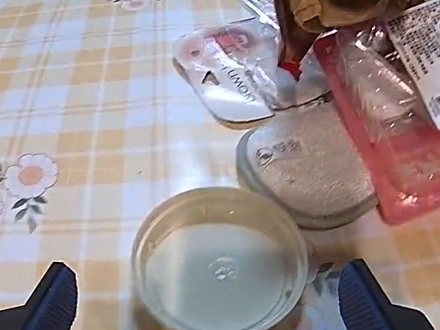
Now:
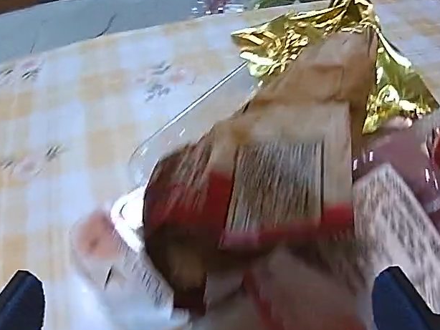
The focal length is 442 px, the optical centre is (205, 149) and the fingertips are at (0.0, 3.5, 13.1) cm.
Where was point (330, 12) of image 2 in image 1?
out of view
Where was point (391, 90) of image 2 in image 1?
out of view
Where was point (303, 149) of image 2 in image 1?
out of view
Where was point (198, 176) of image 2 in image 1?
out of view
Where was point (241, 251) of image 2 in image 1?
out of view
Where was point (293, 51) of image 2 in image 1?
out of view
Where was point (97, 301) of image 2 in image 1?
[194, 91]
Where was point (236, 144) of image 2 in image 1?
out of view
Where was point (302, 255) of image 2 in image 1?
[378, 53]
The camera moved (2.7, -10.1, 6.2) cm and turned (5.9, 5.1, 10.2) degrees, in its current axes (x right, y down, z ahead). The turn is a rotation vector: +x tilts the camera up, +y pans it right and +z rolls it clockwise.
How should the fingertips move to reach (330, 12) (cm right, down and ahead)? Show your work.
Match in image 1: out of view, so can't triangulate
Depth: about 33.2 cm
Right of the camera: about 10.0 cm
Down from the camera: about -11.0 cm
From the fingertips = (right, down, depth) - fingertips = (10.0, -11.0, 33.2) - (0.0, 3.5, 13.1) = (10.0, -14.5, 20.1) cm
Between the fingers? no
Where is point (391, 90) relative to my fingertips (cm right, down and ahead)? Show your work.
Match in image 1: out of view, so can't triangulate
Depth: about 28.3 cm
Right of the camera: about 12.8 cm
Down from the camera: about -4.0 cm
From the fingertips = (right, down, depth) - fingertips = (12.8, -4.0, 28.3) - (0.0, 3.5, 13.1) = (12.8, -7.5, 15.2) cm
Between the fingers? no
